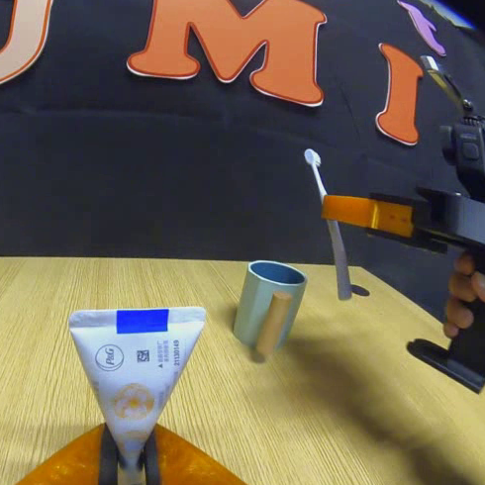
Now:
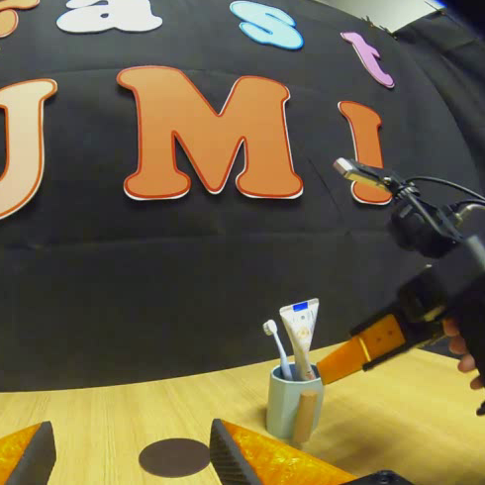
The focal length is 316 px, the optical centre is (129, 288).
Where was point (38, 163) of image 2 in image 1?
[40, 38]
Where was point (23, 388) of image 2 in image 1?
out of view
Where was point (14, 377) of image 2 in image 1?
out of view
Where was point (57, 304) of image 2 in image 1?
[39, 167]
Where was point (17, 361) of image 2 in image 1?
out of view
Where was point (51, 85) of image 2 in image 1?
out of view
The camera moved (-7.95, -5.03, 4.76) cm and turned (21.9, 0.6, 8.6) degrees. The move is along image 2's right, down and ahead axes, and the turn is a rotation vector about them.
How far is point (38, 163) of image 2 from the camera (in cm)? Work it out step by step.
In image 1: (40, 38)
Lens distortion: too large to triangulate
Depth by eye ≈ 54.4 cm
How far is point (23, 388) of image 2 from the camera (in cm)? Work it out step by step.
In image 1: out of view, so can't triangulate
Depth by eye ≈ 67.3 cm
